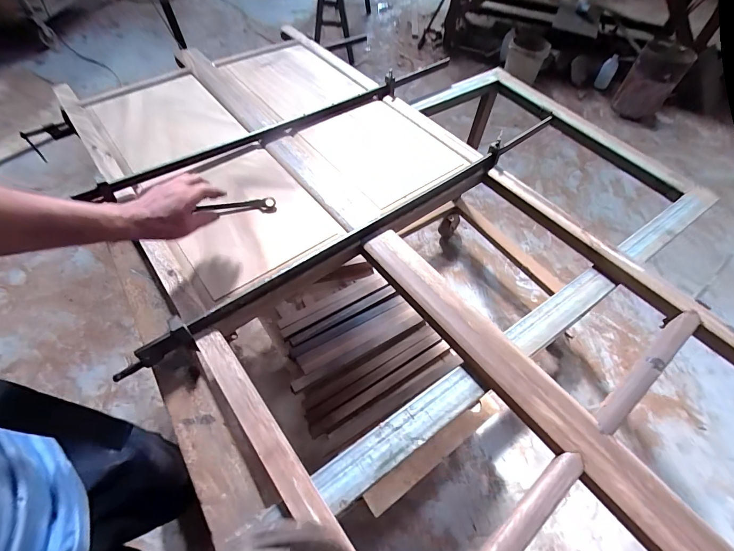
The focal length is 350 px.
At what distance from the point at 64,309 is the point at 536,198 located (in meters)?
1.657

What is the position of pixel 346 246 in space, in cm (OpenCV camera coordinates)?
(-3.7, -5.4, 63.9)

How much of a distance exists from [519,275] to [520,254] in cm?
13.7

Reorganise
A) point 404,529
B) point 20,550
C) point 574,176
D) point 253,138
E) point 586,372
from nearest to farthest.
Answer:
point 20,550
point 253,138
point 404,529
point 586,372
point 574,176

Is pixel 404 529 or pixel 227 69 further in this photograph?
pixel 404 529

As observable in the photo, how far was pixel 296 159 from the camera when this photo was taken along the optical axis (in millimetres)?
763

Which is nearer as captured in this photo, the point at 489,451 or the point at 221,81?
the point at 221,81

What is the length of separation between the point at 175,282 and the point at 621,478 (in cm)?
69.7

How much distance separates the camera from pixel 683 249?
1.558 metres

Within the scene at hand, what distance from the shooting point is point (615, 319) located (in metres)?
1.351

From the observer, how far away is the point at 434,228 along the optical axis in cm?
158.9

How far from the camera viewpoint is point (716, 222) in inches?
63.67

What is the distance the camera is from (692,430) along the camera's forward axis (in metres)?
1.157

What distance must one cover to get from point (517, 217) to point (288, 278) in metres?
1.455

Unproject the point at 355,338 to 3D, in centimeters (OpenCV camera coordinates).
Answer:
(-3.4, 19.1, 107.0)

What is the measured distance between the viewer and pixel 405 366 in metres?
1.066

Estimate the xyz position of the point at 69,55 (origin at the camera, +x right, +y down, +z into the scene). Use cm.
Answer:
(-163.1, -120.5, 195.4)

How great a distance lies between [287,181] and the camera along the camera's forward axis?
0.725m

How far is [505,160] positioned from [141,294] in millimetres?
1970

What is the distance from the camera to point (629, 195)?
1.769 meters

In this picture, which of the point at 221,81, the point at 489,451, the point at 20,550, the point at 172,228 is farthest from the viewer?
the point at 489,451

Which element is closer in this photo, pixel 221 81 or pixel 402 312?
pixel 221 81

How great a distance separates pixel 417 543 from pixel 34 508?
1.022 metres
